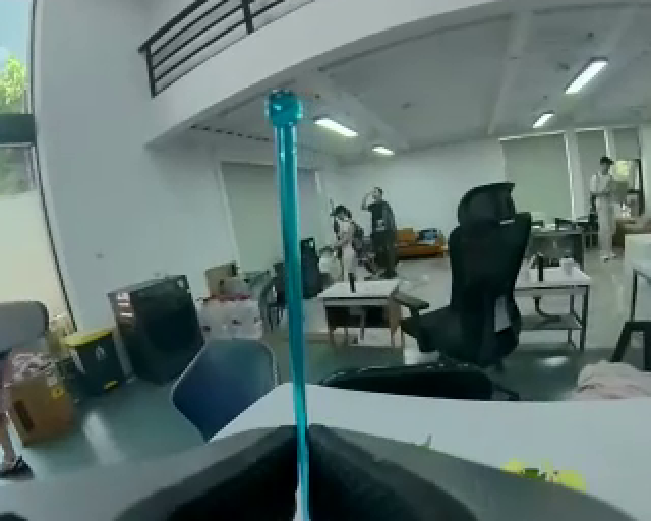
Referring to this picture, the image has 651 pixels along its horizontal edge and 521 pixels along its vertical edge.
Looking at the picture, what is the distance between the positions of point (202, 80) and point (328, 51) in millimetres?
1270

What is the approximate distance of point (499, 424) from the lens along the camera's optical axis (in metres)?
0.455

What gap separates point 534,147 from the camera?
4895 mm

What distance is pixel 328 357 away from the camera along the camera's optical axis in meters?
2.461

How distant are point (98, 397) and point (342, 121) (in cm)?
440.6

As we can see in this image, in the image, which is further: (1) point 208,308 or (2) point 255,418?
(1) point 208,308

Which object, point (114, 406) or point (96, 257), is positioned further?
point (96, 257)

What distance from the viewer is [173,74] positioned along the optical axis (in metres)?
2.879

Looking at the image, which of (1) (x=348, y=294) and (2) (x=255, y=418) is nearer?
(2) (x=255, y=418)

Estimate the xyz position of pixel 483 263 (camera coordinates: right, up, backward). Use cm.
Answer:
(66.5, -0.8, -122.8)

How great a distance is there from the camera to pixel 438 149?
5.510m

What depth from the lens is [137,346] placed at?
2.295 m

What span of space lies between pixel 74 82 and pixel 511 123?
20.855ft

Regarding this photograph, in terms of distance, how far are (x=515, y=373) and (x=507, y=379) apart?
103 millimetres

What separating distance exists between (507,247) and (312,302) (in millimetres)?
3750

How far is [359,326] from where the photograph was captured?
2.583 metres

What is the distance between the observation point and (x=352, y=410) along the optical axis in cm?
57.6

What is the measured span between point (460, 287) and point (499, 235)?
0.277m

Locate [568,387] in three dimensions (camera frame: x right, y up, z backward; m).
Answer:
(1.468, -0.737, -1.500)

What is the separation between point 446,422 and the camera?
0.487 metres

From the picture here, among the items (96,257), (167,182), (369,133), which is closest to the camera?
(96,257)

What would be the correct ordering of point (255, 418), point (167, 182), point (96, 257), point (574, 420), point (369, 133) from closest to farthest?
point (574, 420) → point (255, 418) → point (96, 257) → point (167, 182) → point (369, 133)

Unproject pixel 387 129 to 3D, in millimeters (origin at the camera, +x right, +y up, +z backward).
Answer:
(1026, 2150, -4826)
